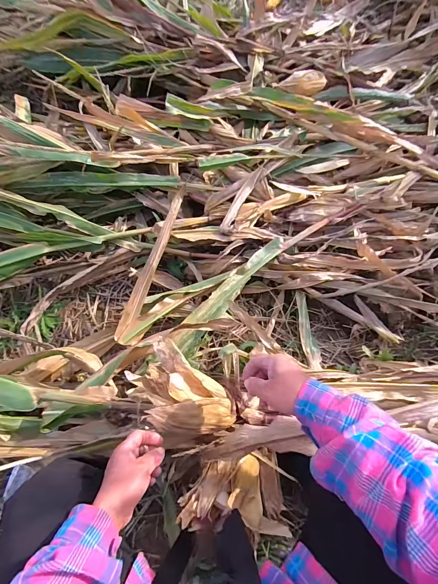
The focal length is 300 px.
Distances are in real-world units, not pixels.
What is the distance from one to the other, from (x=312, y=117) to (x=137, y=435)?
103.2 centimetres

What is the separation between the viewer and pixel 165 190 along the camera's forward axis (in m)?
0.965

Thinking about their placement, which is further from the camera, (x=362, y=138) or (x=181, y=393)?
(x=362, y=138)

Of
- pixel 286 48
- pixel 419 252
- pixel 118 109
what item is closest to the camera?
pixel 419 252

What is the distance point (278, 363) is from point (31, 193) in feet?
3.006

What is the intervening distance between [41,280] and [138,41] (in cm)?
88.8

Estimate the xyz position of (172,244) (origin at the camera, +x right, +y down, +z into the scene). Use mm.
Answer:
(-134, -139, 870)

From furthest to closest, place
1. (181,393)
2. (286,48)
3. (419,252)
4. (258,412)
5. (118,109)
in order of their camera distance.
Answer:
(286,48)
(118,109)
(419,252)
(258,412)
(181,393)

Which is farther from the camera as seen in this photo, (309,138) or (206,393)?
(309,138)

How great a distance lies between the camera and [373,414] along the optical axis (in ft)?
1.041

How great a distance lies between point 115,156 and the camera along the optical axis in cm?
82.8

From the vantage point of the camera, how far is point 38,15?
105.6 cm

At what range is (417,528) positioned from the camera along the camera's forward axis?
0.249 m

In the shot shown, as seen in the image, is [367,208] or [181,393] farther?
[367,208]

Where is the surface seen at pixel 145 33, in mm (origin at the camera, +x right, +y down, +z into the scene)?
(-263, -928, 1074)

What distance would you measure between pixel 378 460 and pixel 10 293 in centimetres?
100.0

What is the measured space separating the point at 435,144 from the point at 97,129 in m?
1.081

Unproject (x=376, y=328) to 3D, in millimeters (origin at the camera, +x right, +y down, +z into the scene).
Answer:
(414, 97, 786)

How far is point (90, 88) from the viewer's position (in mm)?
1113

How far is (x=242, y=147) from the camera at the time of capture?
96.5 centimetres

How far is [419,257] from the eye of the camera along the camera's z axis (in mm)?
805

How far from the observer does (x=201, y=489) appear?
48.2 centimetres

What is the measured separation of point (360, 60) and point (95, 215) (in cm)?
109.7
